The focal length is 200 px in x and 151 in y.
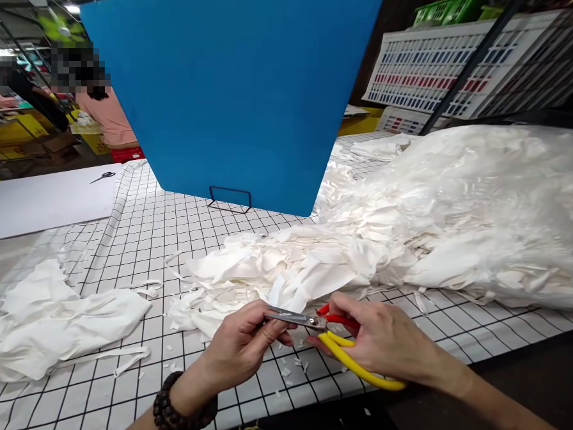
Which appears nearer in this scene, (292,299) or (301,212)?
(292,299)

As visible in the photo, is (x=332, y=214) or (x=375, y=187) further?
(x=375, y=187)

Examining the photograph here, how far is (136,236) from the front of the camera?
528 mm

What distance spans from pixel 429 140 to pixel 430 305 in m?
0.674

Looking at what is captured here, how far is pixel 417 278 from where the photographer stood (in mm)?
495

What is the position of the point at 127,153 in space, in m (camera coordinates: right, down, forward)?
(-1.508, -0.790, 1.664)

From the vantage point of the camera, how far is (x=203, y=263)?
429 millimetres

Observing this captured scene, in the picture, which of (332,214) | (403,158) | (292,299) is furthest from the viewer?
(403,158)

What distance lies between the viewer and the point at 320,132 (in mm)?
451

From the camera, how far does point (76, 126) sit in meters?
1.565

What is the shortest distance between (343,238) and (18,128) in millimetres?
3937

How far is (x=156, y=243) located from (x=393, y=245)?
629 millimetres

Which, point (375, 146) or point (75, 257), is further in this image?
point (375, 146)

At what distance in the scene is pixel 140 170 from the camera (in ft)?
2.749

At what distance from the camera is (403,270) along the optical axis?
49.9 centimetres

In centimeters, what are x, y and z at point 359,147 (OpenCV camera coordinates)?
(33.4, -43.0, 107.7)

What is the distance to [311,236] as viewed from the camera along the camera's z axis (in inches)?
19.83

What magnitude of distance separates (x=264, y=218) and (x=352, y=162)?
0.636 meters

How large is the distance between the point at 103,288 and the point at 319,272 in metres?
0.495

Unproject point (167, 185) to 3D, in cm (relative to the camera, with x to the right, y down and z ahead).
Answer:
(-45.6, -15.2, 70.0)

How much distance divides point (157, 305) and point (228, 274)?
0.187 metres

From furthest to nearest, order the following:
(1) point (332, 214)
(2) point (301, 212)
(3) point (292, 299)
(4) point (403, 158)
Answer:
(4) point (403, 158) > (2) point (301, 212) > (1) point (332, 214) > (3) point (292, 299)

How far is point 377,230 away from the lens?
615mm
